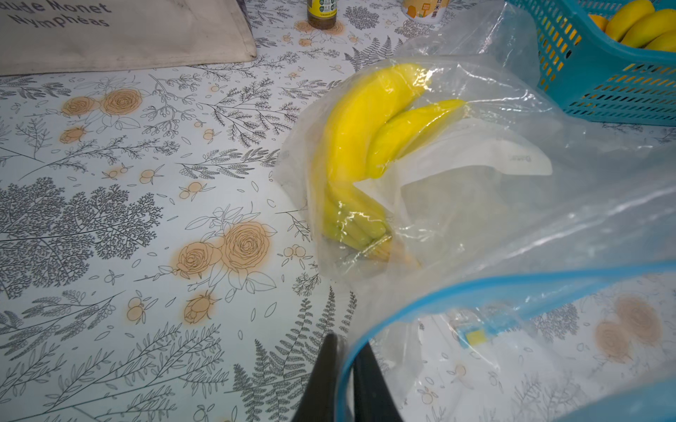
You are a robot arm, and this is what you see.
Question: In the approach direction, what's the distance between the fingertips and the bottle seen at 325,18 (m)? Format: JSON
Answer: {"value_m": 0.36}

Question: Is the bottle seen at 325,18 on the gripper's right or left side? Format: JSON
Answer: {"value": "left"}

